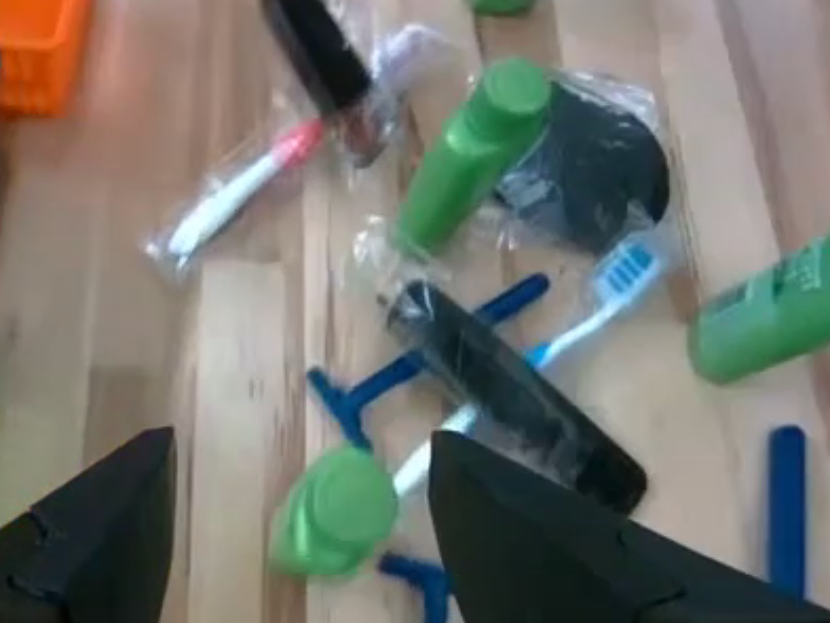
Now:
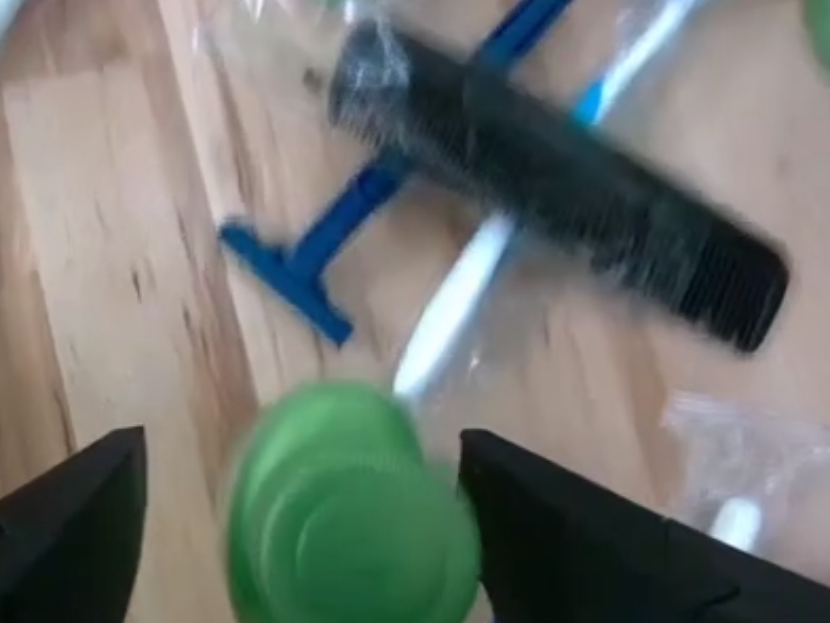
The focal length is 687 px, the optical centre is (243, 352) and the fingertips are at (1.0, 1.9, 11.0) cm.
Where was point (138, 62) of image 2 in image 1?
[284, 266]
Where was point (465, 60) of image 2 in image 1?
[471, 313]
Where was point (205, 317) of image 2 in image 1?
[287, 420]
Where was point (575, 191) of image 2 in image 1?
[518, 403]
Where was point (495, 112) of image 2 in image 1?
[478, 347]
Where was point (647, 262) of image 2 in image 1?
[556, 455]
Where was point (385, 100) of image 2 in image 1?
[417, 325]
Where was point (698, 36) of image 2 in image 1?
[615, 333]
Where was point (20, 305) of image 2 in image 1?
[182, 384]
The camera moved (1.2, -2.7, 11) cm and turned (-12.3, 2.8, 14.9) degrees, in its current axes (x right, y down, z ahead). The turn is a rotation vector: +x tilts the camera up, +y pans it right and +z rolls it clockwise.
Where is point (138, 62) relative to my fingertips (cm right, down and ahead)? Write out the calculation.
Same point in image 1: (284, 266)
Lens distortion: small
Corrected for the turn = (284, 266) rotated by (12.3, -2.8, -14.9) degrees = (207, 108)
Parallax in x = 207 - 138 = 69 px
Pixels from centre = 207 - 243 = -36 px
Depth = (focal length · move right - pixels from centre · move ahead) / parallax = (687 · 1.2 - (-36) · 11) / 69 = (824.4 - (-396)) / 69 = 1220.4 / 69 = 17.7 cm
Right of the camera = (x - centre x) · depth / focal length = (138 - 243) · 17.7 / 687 = -2.7 cm
Down from the camera = (y - centre y) · depth / focal length = (62 - 352) · 17.7 / 687 = -7.5 cm
From the fingertips = (right, down, depth) - fingertips = (-2.7, -7.5, 17.7) - (1.0, 1.9, 11.0) = (-3.7, -9.4, 6.7) cm
If I closed now, would that point be between the fingertips? no
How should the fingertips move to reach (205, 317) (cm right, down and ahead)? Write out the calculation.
Same point in image 1: (287, 420)
Lens distortion: small
Corrected for the turn = (287, 420) rotated by (12.3, -2.8, -14.9) degrees = (251, 264)
Parallax in y = 264 - 317 = -53 px
Pixels from centre = 264 - 352 = -88 px
Depth = (focal length · move down - pixels from centre · move ahead) / parallax = (687 · (-2.7) - (-88) · 11) / (-53) = (-1854.9 - (-968)) / (-53) = -886.9 / (-53) = 16.7 cm
Right of the camera = (x - centre x) · depth / focal length = (205 - 243) · 16.7 / 687 = -0.9 cm
Down from the camera = (y - centre y) · depth / focal length = (317 - 352) · 16.7 / 687 = -0.9 cm
From the fingertips = (right, down, depth) - fingertips = (-0.9, -0.9, 16.7) - (1.0, 1.9, 11.0) = (-1.9, -2.8, 5.7) cm
If I closed now, would that point be between the fingertips? no
